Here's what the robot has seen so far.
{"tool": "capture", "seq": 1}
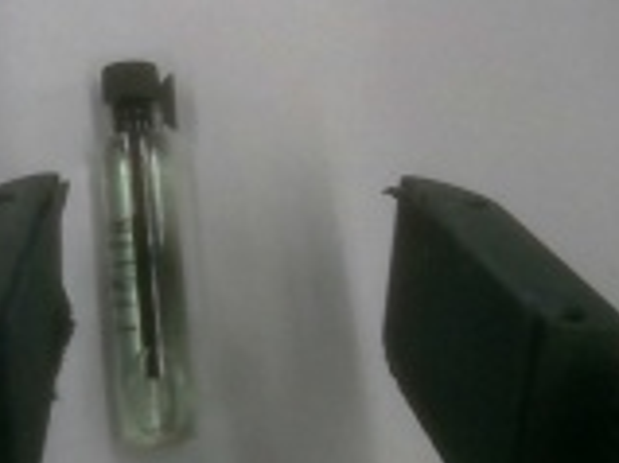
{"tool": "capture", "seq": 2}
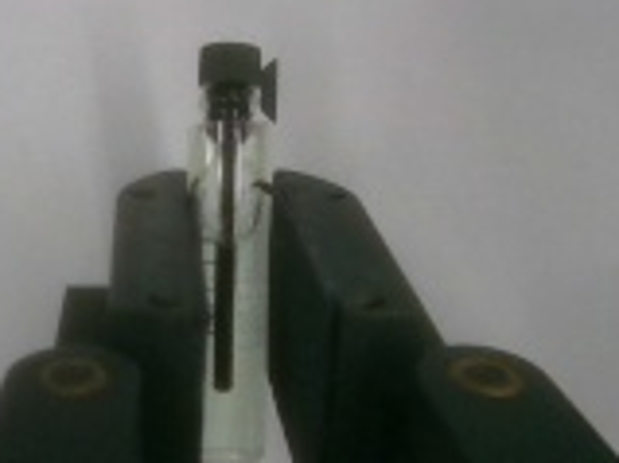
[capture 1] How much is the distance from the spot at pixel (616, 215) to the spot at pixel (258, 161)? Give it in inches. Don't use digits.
Two inches
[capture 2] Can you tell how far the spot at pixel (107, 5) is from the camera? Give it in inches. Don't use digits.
Six inches
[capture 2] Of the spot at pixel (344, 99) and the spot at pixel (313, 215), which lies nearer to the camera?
The spot at pixel (313, 215)
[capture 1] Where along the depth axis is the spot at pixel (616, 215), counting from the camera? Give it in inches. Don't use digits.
Five inches
